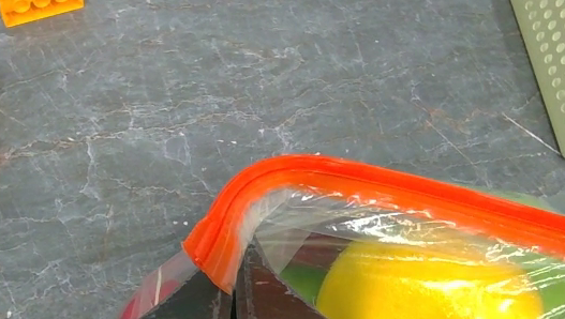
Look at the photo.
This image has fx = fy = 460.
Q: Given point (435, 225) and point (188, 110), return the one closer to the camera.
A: point (435, 225)
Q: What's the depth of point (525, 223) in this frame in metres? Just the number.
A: 0.143
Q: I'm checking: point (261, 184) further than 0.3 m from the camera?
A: No
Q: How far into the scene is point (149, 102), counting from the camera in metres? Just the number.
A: 0.355
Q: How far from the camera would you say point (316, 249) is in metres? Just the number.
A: 0.152
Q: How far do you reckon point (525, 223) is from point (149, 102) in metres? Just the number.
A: 0.282
